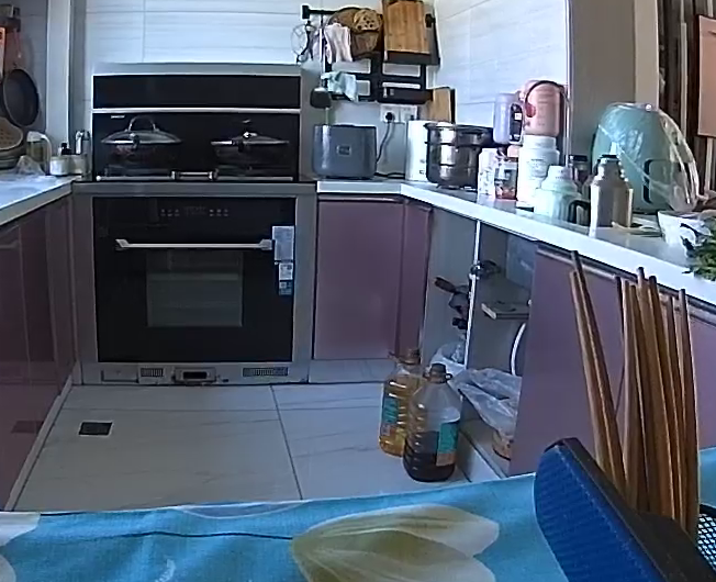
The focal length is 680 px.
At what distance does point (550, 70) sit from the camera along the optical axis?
1967mm

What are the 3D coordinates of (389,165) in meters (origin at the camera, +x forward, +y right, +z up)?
(2.965, 0.144, 0.553)

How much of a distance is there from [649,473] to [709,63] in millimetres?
3765

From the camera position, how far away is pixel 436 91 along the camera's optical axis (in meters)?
2.88

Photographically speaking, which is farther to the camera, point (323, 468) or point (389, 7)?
point (389, 7)

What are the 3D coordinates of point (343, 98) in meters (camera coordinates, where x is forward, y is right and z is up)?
(2.861, -0.054, 0.833)

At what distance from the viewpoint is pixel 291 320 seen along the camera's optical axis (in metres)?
2.53

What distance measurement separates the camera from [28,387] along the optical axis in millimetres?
1697

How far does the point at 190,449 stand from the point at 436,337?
0.89 meters

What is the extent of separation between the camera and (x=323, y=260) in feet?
8.23

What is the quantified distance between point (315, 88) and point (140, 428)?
1.60 m

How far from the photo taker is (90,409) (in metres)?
2.21

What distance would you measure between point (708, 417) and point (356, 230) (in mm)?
1729

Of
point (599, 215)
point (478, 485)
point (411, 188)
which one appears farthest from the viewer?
point (411, 188)

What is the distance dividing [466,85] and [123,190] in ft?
4.63

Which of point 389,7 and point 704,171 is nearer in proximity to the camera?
point 389,7

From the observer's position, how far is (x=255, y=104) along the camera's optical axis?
2.71 meters

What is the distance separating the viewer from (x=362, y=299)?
2.58 metres

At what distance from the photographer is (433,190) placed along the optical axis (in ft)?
7.44

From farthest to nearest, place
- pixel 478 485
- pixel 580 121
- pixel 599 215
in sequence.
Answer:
pixel 580 121 > pixel 599 215 > pixel 478 485

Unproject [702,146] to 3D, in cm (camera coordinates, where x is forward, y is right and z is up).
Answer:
(341.2, 196.6, 77.5)

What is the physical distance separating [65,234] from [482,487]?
2.13m

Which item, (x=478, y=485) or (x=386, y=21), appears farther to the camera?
(x=386, y=21)
